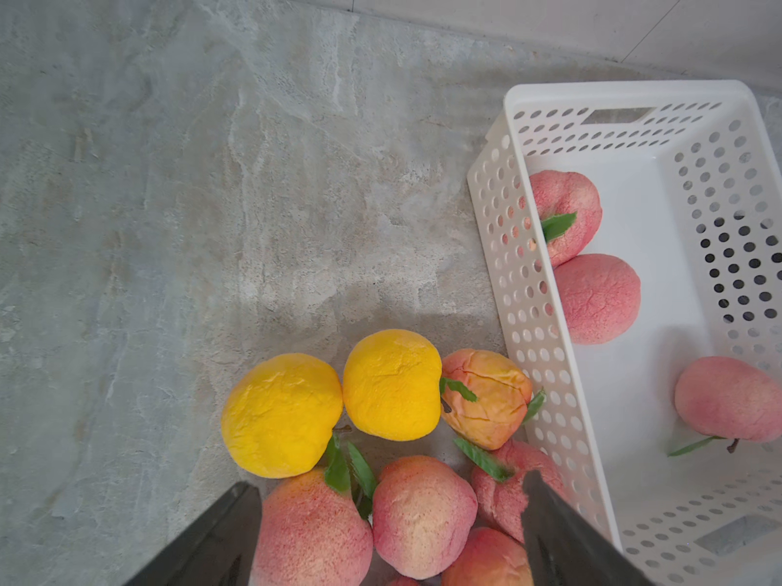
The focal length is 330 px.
I'm trying to figure out the layout here. Is the white perforated basket at pixel (707, 515) on the left or the right of the orange-yellow peach at pixel (486, 420) in the photo?
A) left B) right
Answer:
B) right
Gripper fingertips to the orange peach at pixel (316, 542), straight line: more than 7 cm?
A) Yes B) No
Answer:
A) Yes
Moving the orange peach at pixel (316, 542) horizontally to reach the pink peach at pixel (597, 282): right or left?
A) left B) right
Answer:
B) right
